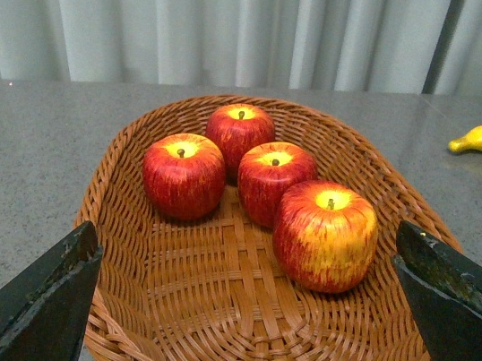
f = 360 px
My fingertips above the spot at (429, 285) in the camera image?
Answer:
yep
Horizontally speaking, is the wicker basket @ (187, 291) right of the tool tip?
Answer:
nope
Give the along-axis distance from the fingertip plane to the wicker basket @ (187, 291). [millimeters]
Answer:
87 mm
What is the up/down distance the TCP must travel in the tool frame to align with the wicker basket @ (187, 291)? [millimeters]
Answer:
down: 137 mm
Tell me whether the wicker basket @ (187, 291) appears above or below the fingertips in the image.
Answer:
below
